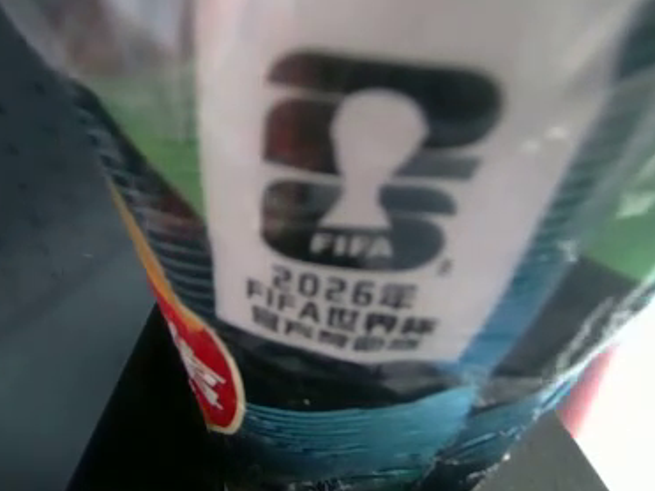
Input: Is point [62, 359] more distant from the camera than 15 centimetres? Answer yes or no.
Output: yes
Input: the depth at point [46, 463] in centimetres?
Output: 27.6 centimetres
Input: Tell me the distance from the camera to point [37, 128]. (Unit: centimetres)
Output: 28.7 centimetres
Input: Where along the depth axis is point [41, 103], counting from the camera in centimetres?
Output: 28.3 centimetres
Input: How far does the camera sit from point [23, 117] in centimetres?
Output: 27.7 centimetres
Input: Tell me if point [62, 465] is nearer to the camera than 20 centimetres. Answer yes or no.
Output: no
Input: Depth reading at point [71, 315] in centimetres?
Output: 34.3 centimetres
Input: How long would a straight line from point [46, 463] to point [23, 117] be in centimetres?
Output: 17.7 centimetres
